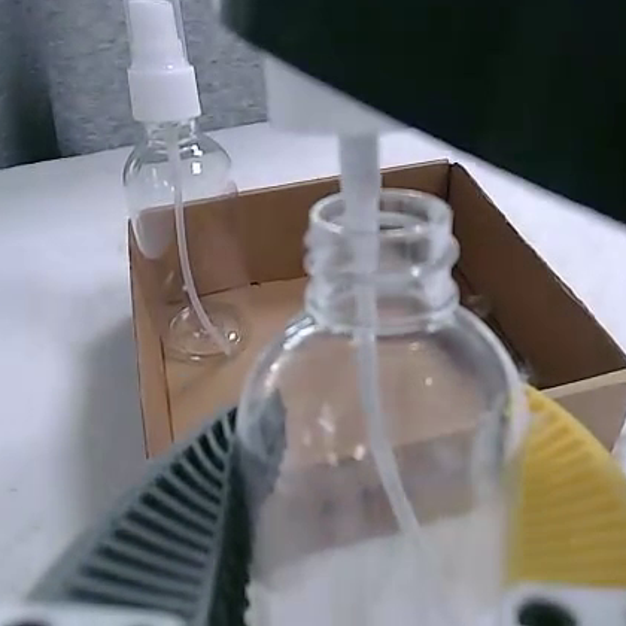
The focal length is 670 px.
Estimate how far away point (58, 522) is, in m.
0.241
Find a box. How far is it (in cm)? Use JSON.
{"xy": [245, 239], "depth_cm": 33.5}
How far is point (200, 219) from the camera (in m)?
0.281
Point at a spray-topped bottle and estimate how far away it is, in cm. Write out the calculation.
Pixel: (179, 166)
Opposite edges: (124, 183), (230, 163)
Size in pixels = sqrt((230 - 124)**2 + (183 - 163)**2) = 108 px
Physical size ~ 4.4 cm
Distance = focal length * physical size / size in pixels = 670 * 4.4 / 108 = 27.3 cm
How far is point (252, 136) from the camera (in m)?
0.485
